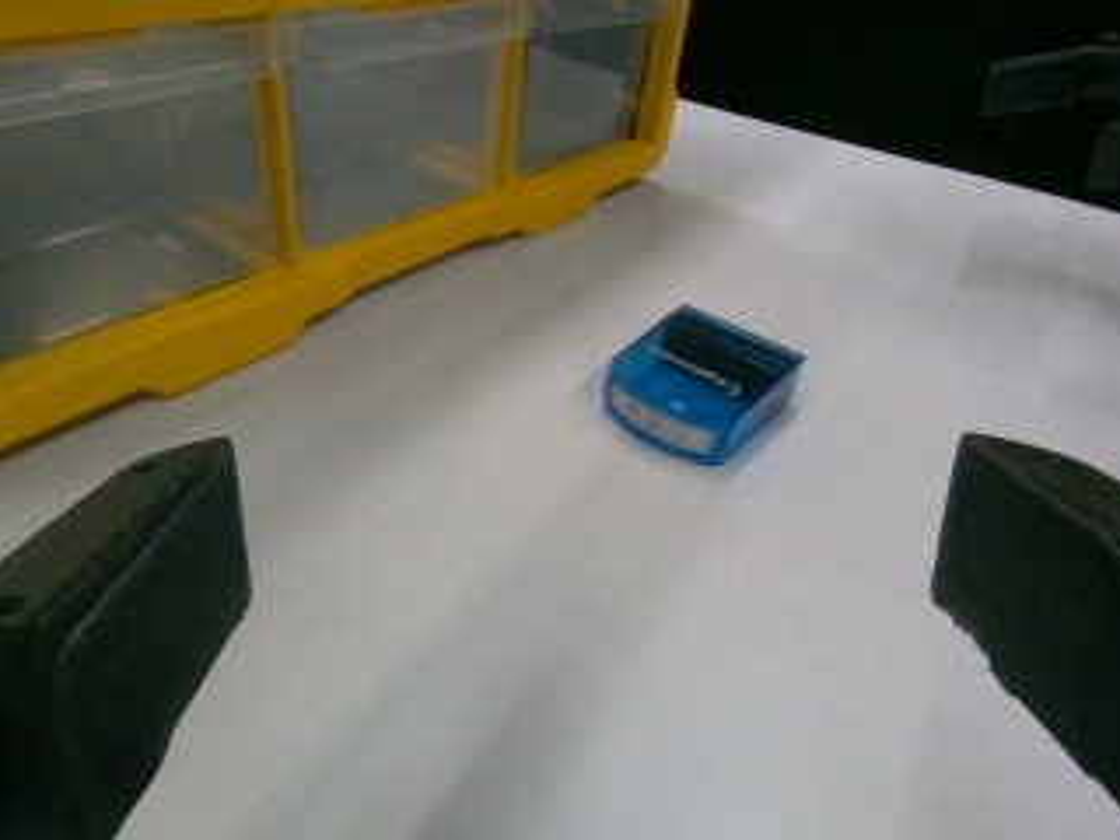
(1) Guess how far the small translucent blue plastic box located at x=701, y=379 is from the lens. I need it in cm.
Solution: About 25.8 cm
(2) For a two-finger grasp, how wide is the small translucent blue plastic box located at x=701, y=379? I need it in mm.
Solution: About 55 mm
